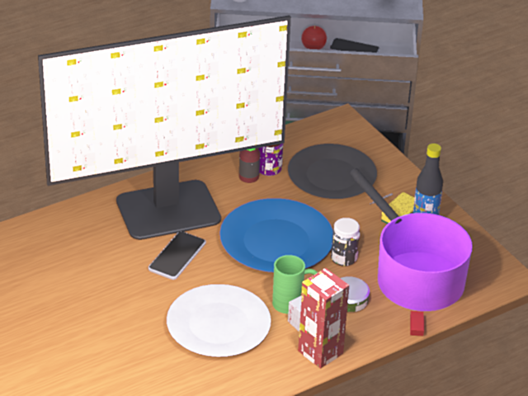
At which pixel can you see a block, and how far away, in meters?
(417, 323), 3.372 meters

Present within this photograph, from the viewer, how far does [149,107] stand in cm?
345.7

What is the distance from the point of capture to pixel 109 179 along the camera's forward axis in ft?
16.642

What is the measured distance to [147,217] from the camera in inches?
142.92

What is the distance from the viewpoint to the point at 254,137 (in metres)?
3.609

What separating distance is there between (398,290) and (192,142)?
1.895 ft

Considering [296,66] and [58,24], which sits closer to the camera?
[296,66]

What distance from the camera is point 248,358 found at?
3.300 meters

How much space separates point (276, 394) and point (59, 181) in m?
0.712

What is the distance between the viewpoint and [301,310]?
324.3 cm

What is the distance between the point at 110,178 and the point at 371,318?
1850 mm

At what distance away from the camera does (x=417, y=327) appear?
132.36 inches

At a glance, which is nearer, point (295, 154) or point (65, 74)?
point (65, 74)

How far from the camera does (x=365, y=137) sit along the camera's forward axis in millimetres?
3914

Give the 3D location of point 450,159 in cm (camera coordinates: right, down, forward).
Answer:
(61.9, -12.8, 521.3)

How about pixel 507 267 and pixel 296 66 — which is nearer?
pixel 507 267

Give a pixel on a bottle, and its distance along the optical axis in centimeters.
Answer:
(249, 165), 372.3 centimeters

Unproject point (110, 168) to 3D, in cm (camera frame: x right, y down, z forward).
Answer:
(-34.4, -6.6, 352.7)

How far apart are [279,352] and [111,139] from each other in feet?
2.001
